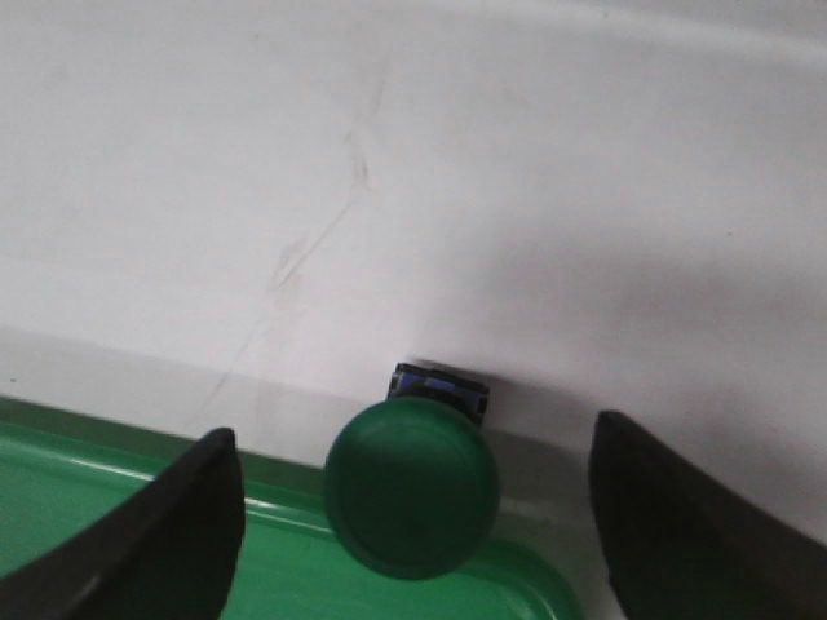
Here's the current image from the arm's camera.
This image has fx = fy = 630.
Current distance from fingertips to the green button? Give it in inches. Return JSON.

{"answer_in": 1.0}

